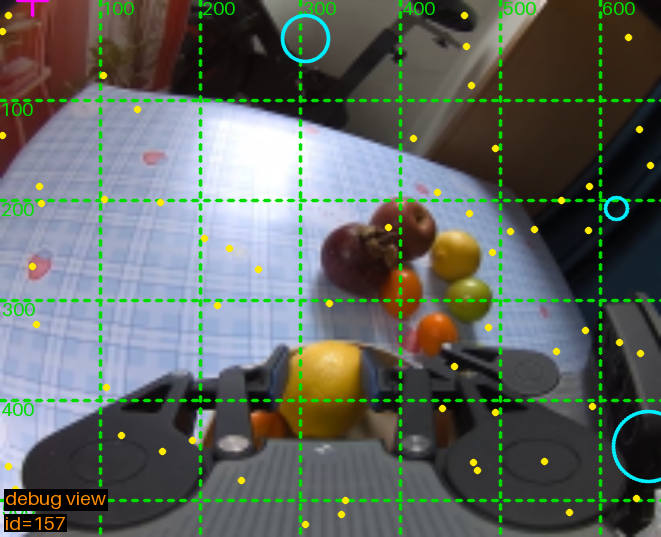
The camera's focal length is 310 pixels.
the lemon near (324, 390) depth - 14 centimeters.
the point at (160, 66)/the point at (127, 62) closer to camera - The point at (127, 62).
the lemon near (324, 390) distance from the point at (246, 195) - 21 centimeters.
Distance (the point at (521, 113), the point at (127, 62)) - 101 centimeters.
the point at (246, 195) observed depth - 29 centimeters.
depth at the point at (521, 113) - 49 centimeters.
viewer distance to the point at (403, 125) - 117 centimeters.
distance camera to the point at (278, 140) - 36 centimeters.
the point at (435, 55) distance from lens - 90 centimeters.
